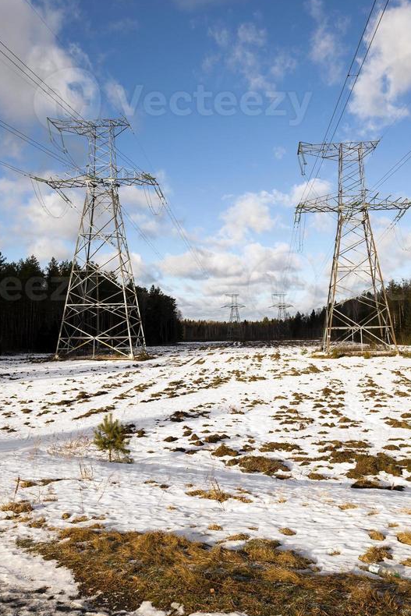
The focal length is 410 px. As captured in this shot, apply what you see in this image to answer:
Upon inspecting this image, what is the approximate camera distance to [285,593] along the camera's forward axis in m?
4.26

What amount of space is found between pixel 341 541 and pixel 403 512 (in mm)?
1737

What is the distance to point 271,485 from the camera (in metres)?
8.37

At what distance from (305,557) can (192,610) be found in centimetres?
175

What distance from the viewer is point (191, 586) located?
448cm

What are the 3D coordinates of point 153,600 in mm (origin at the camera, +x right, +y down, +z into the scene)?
(-528, 2977, 4267)

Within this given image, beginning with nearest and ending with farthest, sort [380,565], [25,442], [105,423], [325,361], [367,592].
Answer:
[367,592] < [380,565] < [105,423] < [25,442] < [325,361]

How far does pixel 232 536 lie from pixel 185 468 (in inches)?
157

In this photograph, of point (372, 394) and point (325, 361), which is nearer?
point (372, 394)

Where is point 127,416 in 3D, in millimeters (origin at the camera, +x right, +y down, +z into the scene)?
(-2803, 3927, 14992)

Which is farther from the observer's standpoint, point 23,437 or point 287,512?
point 23,437

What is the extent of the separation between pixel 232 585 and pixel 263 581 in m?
0.36

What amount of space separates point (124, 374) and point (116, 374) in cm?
58

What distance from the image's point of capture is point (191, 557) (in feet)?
16.9

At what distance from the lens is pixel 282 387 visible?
67.6ft

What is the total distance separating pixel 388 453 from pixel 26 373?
2535 centimetres

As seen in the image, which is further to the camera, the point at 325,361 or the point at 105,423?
the point at 325,361

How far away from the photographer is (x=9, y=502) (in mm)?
7259

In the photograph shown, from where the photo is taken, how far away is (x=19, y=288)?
63.4 metres

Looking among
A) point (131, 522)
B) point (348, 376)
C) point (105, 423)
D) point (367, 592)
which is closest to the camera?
point (367, 592)

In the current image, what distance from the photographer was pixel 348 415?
1446 centimetres

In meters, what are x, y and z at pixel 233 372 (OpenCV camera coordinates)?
(1.90, 4.34, 27.75)

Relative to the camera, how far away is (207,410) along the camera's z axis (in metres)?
15.8
